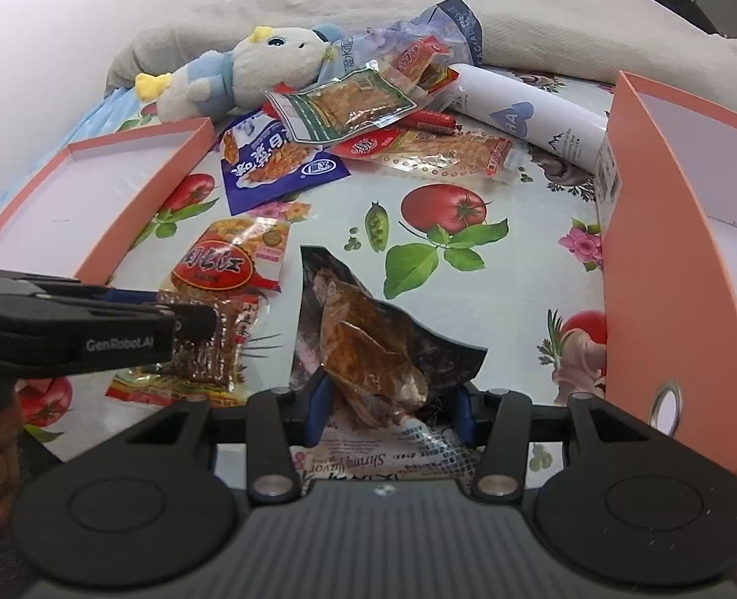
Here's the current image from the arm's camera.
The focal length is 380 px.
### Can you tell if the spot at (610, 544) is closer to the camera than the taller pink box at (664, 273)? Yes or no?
Yes

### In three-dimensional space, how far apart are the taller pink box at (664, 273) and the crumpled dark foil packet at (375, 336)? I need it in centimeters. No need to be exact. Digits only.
13

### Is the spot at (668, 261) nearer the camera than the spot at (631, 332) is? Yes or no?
Yes

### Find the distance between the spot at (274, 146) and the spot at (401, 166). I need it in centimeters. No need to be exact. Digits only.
13

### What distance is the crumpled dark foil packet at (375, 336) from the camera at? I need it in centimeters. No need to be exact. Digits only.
13

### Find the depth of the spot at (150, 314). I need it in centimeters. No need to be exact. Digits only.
14

